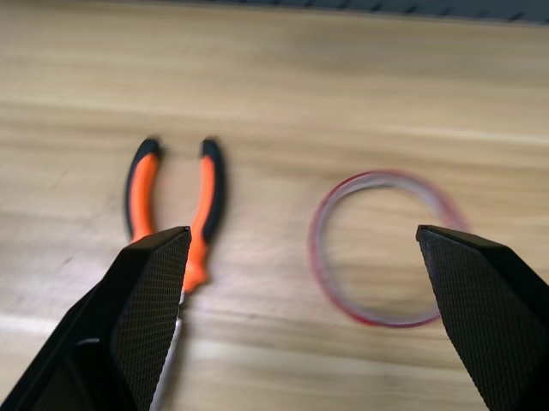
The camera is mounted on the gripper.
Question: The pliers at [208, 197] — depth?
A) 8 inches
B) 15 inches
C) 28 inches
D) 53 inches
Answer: A

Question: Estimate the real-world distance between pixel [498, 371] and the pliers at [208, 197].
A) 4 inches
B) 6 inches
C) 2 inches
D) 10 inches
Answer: B

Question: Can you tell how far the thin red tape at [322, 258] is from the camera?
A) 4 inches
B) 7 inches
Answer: B

